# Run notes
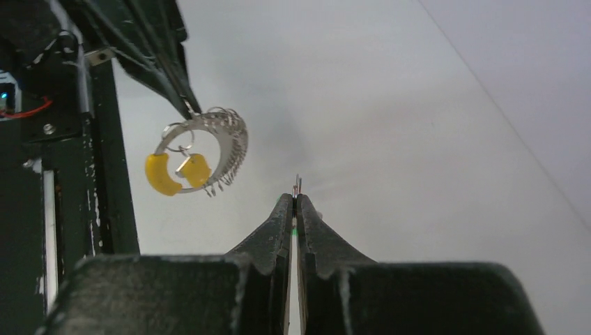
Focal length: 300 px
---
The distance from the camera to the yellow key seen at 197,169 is 10 in.
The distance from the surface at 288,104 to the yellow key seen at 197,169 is 12 in.
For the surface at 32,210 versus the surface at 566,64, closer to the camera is the surface at 32,210.
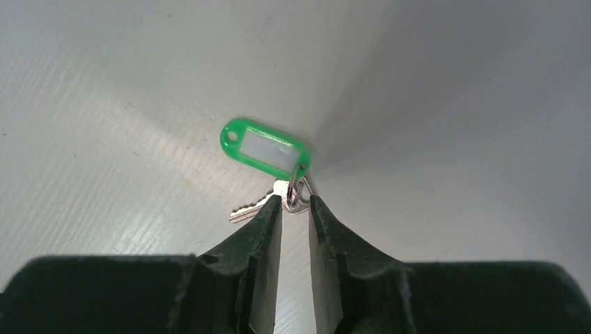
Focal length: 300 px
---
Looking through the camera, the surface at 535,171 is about 6 in away.
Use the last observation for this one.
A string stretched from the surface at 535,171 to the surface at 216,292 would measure 7 in.
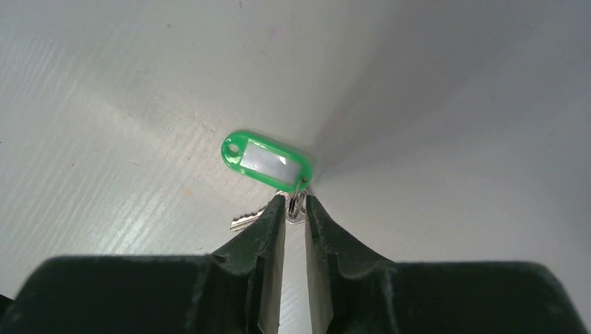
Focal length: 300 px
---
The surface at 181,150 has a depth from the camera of 6 in.
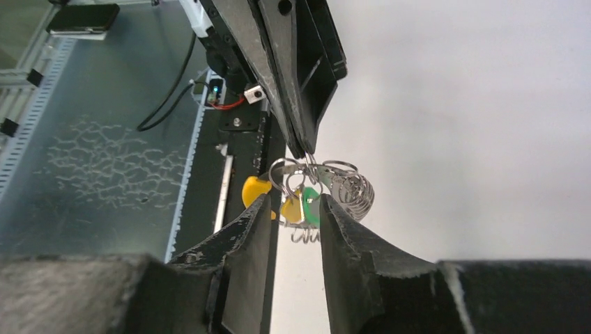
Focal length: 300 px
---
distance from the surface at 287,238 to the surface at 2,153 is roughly 23 in
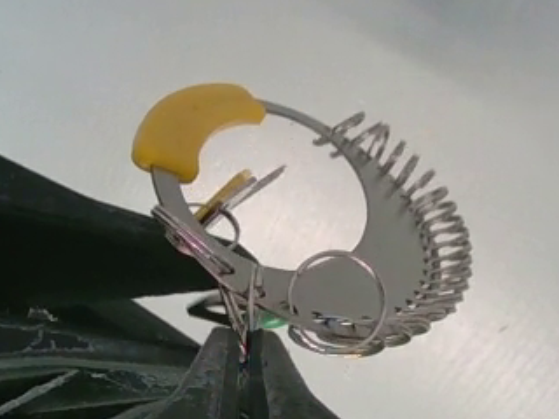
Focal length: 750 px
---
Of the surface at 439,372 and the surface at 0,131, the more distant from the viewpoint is the surface at 0,131.
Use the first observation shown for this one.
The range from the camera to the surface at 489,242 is 19 in.
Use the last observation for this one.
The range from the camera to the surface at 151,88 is 15 in.
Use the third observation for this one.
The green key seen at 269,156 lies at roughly 6 in from the camera.
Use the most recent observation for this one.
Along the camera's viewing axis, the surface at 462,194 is 13 in out.
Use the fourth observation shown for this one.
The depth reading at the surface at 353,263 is 3 in.
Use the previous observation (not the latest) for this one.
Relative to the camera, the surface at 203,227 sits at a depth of 18 in.
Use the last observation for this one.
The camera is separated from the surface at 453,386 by 14 in.
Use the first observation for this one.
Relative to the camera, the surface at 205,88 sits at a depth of 20 in.
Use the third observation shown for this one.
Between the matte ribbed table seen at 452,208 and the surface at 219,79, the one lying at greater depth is the matte ribbed table seen at 452,208.
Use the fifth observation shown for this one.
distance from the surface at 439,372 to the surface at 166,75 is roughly 8 in
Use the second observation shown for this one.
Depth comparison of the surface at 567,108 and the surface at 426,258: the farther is the surface at 426,258.
